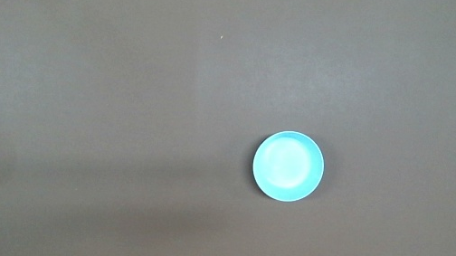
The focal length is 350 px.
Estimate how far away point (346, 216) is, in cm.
65.8
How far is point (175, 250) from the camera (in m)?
0.66
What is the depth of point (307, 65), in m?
0.61
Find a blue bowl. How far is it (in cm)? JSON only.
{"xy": [288, 160], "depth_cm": 62.2}
